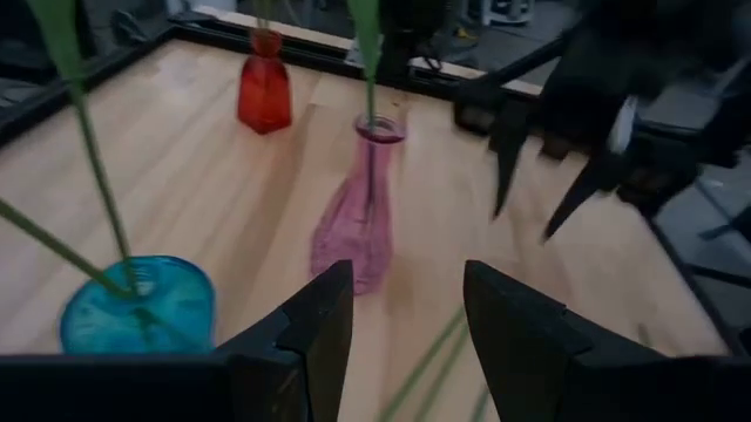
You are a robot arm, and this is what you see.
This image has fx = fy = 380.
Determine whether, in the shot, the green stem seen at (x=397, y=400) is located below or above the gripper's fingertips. Below.
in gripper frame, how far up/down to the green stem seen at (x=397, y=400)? Down 0.16 m.
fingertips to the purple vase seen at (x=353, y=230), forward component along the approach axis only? 0.18 m.
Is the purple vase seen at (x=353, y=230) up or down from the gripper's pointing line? Down.
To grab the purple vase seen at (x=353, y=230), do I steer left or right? Left.
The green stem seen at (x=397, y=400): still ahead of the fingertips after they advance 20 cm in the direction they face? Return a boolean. False
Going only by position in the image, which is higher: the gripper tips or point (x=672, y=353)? The gripper tips.
